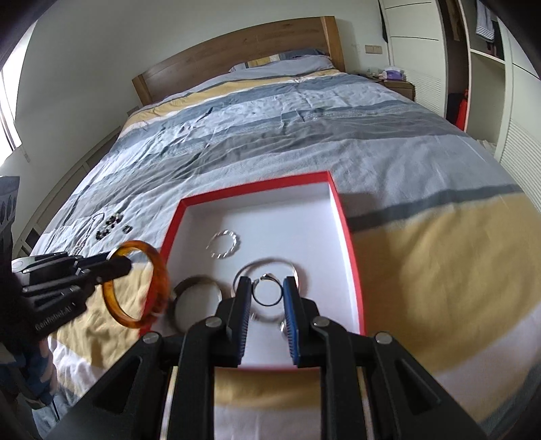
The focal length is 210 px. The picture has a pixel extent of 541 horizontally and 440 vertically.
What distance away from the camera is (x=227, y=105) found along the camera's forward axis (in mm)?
844

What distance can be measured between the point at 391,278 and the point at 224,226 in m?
0.211

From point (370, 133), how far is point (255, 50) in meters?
1.527

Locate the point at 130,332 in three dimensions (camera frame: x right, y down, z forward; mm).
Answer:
(-169, 129, 190)

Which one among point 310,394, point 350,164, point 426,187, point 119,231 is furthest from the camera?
point 119,231

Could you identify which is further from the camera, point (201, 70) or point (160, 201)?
point (201, 70)

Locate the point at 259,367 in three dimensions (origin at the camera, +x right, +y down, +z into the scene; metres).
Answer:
(-0.006, 0.102, 0.128)

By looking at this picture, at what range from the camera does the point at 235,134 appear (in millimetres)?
511

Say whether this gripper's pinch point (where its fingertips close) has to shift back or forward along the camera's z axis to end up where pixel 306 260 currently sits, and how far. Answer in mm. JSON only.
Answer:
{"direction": "forward", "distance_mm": 86}

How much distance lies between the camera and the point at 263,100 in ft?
2.364

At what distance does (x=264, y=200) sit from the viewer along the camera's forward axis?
0.903 ft

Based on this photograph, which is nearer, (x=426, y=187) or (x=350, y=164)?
(x=426, y=187)

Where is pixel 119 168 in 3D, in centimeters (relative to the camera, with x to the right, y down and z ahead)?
(-60.1, -24.0, 66.0)

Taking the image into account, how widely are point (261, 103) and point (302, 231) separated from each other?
0.664 metres

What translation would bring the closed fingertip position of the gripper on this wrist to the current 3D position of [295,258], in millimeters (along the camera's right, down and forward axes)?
(28, -4, 91)

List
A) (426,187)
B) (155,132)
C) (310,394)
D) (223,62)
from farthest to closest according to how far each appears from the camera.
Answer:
1. (223,62)
2. (155,132)
3. (426,187)
4. (310,394)

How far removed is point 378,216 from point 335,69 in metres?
1.398

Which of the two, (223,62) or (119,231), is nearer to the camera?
(119,231)

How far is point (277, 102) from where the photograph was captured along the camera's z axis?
0.664 meters

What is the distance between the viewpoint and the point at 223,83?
45.35 inches

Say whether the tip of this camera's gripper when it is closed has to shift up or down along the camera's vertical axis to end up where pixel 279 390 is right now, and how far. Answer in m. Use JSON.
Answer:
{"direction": "down", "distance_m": 0.096}

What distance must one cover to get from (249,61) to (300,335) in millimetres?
1813

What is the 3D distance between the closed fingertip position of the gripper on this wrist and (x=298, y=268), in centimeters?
8.8

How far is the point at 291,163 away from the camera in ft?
1.074

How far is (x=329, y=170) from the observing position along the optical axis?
0.962 ft

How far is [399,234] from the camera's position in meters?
0.194

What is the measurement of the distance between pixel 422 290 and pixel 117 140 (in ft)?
5.830
